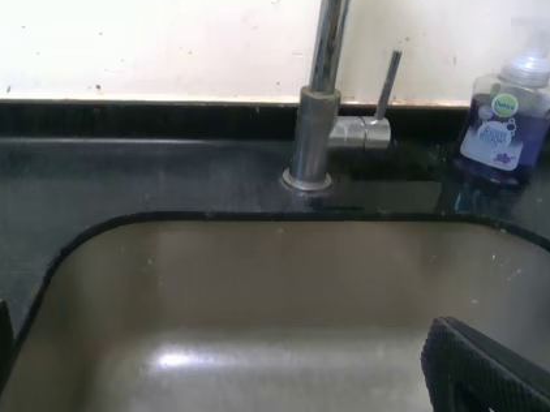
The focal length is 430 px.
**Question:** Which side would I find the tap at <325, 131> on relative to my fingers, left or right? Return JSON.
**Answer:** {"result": "right"}

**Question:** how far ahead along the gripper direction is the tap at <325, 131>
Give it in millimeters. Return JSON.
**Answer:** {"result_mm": 305}

